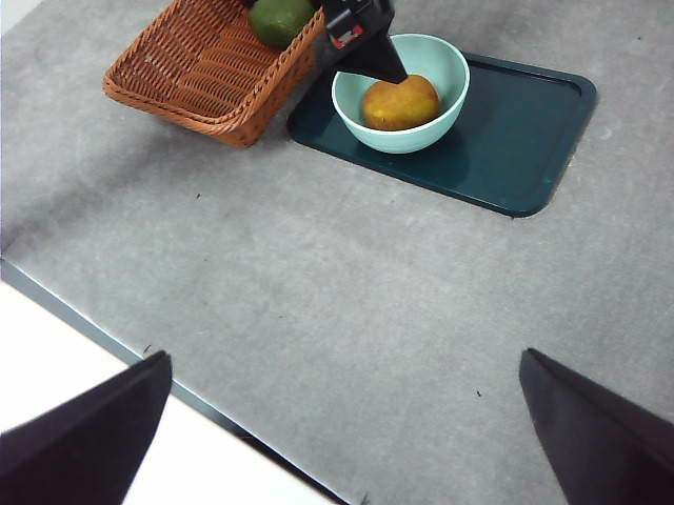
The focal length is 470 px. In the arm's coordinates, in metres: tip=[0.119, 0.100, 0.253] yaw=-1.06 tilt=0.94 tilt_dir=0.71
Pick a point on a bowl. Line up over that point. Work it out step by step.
Bowl: at (429, 57)
Going straight down, the gripper lands at: (433, 475)
Gap right in the picture ≈ 0.032 m
Gap up in the picture ≈ 0.349 m
Picture right, in the arm's axes = (cos(yaw), sin(yaw)) = (cos(-1.06), sin(-1.06)) = (0.489, -0.872)
Picture up, in the arm's axes = (-sin(yaw), cos(yaw)) = (0.872, 0.489)
Move = gap right × picture right + gap up × picture up = 0.032 × (0.489, -0.872) + 0.349 × (0.872, 0.489) = (0.320, 0.143) m
Target = tip + move = (0.119, 0.100) + (0.320, 0.143) = (0.439, 0.243) m
Length of the move = √(0.320² + 0.143²) = 0.350 m
Lined up to begin with (within 0.02 m)? 0.350 ≥ 0.02, so no
